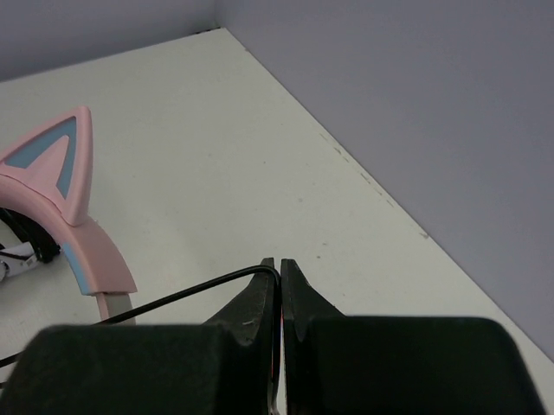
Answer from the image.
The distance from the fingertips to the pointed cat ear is 0.105 metres.
